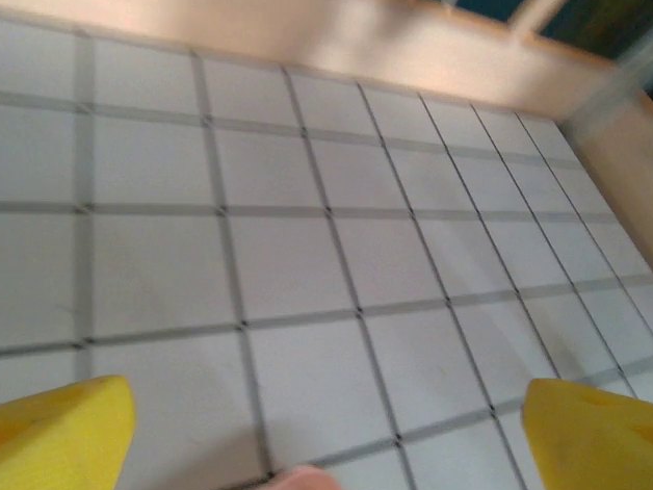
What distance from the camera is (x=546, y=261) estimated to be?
1.601ft

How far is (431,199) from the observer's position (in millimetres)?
460

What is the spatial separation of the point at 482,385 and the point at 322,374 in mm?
151

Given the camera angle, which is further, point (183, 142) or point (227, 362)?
point (183, 142)

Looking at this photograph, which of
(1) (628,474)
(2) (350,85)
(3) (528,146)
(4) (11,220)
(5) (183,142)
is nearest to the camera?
(1) (628,474)

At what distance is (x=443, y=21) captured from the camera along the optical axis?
48.1 centimetres

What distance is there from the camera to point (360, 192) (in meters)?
0.419

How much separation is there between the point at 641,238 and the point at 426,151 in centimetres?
41.0

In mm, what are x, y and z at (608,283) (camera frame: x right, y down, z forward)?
(358, 49, 519)

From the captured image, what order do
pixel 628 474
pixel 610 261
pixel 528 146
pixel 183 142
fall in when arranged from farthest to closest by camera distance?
pixel 528 146 → pixel 610 261 → pixel 183 142 → pixel 628 474

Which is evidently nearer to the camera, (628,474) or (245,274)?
(628,474)

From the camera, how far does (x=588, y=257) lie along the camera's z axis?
1.740 ft

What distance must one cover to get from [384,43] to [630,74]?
42.7 centimetres

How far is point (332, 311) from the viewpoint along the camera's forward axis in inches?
13.13

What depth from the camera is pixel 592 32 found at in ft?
1.843

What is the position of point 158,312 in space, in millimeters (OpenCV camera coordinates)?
(-114, 46, 277)

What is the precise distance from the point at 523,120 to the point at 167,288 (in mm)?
613

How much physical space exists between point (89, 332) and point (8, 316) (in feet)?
0.147

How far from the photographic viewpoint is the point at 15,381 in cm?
22.6

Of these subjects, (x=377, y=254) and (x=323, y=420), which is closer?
(x=323, y=420)

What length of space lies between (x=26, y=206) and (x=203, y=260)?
0.404ft

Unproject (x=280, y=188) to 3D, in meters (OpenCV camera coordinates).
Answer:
(-0.042, -0.051, 0.378)

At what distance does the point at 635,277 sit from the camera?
554 millimetres
